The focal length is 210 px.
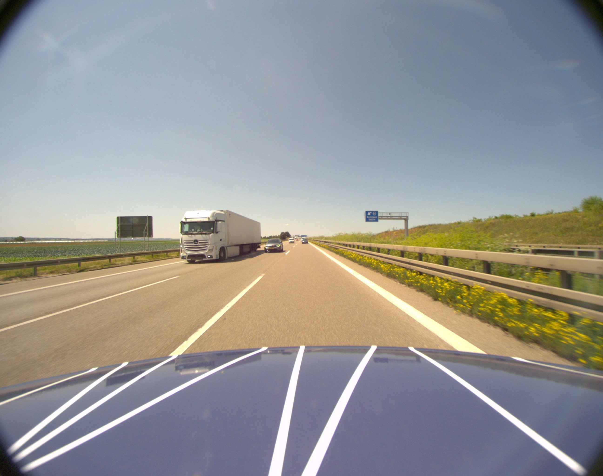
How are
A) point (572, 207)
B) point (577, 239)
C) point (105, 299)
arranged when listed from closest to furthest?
point (105, 299) → point (577, 239) → point (572, 207)

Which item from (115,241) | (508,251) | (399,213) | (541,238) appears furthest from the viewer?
(399,213)

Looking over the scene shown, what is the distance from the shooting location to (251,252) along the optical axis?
24943 mm

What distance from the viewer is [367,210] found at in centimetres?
5405

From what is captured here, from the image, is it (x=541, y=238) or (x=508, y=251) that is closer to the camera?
(x=508, y=251)

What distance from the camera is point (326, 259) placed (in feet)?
52.1

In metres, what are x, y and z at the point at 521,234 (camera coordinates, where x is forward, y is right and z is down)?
(29.03, 29.96, -0.77)

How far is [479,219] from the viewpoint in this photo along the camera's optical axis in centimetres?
4370

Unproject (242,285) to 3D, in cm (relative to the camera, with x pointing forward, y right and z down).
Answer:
(777, -221, 164)

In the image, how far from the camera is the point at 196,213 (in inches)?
592

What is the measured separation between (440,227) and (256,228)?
46.7 meters

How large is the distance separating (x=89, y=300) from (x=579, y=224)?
41685mm

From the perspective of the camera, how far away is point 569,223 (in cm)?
2536

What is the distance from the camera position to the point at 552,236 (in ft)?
81.3

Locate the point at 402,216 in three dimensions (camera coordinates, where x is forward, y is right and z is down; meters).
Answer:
(54.38, 25.64, -6.23)

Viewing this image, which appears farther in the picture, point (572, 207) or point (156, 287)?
point (572, 207)

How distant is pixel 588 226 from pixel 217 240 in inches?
1494

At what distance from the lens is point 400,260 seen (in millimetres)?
8344

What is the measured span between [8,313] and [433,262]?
38.3 ft

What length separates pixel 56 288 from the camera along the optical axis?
26.9ft

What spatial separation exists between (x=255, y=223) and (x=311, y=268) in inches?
682

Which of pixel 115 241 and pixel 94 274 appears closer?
pixel 94 274

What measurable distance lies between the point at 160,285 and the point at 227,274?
276 cm
